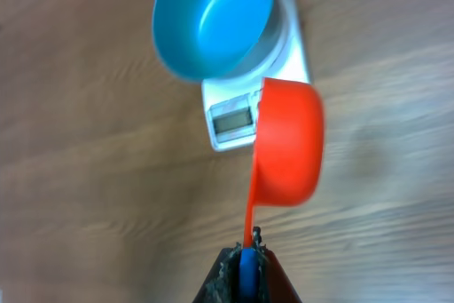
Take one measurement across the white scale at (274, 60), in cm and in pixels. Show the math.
True size ~ 18.3 cm
Edges: (209, 134), (300, 32)
Apparent size = sqrt((300 - 209)**2 + (134 - 32)**2) = 137 px
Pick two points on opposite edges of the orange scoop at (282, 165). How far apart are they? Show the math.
True size ~ 2.7 cm
Edges: (253, 162), (319, 170)
Apparent size = sqrt((319 - 253)**2 + (170 - 162)**2) = 66 px
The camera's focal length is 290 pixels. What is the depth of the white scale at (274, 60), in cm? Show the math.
Depth = focal length * true size / apparent size = 290 * 18.3 / 137 = 38.7 cm
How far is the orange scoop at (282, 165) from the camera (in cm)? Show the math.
Depth = focal length * true size / apparent size = 290 * 2.7 / 66 = 11.9 cm
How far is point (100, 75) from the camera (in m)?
0.567
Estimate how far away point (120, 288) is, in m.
0.522
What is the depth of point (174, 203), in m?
0.469
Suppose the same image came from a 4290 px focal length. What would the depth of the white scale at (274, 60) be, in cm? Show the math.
Depth = focal length * true size / apparent size = 4290 * 18.3 / 137 = 573.0 cm
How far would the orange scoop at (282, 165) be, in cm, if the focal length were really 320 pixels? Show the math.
Depth = focal length * true size / apparent size = 320 * 2.7 / 66 = 13.1 cm
